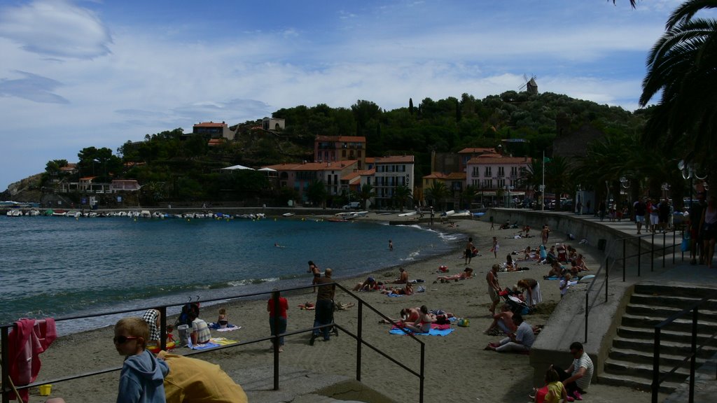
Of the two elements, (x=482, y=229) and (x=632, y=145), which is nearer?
(x=632, y=145)

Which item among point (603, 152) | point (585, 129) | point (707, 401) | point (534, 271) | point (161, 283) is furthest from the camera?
point (585, 129)

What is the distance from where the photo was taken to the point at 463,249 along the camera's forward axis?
41.1 meters

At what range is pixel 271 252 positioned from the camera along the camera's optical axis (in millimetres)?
44031

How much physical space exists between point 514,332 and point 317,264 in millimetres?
24440

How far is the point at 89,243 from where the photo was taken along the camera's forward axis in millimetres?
56844

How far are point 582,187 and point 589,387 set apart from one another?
4558cm

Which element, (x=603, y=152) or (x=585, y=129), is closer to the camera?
(x=603, y=152)

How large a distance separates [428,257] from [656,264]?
24165 millimetres

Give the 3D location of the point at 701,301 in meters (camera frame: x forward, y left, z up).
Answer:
(6.02, -3.51, -1.03)

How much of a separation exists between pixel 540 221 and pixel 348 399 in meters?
46.7

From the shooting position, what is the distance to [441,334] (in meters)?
13.2

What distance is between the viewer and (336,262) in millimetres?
36281

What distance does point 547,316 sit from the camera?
14031 mm

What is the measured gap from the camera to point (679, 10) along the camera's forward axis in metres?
13.0

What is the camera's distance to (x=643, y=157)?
2756 centimetres

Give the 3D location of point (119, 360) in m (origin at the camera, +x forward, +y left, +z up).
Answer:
(12.95, 5.26, -3.51)

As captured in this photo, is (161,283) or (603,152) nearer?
(161,283)

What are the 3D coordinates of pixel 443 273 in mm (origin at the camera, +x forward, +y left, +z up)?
(26844, -3880, -3305)

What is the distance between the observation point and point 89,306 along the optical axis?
73.9 feet

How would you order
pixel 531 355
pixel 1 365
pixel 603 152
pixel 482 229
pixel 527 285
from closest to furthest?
pixel 1 365 → pixel 531 355 → pixel 527 285 → pixel 603 152 → pixel 482 229

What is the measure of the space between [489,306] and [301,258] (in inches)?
930

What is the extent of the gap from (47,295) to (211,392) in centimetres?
2504
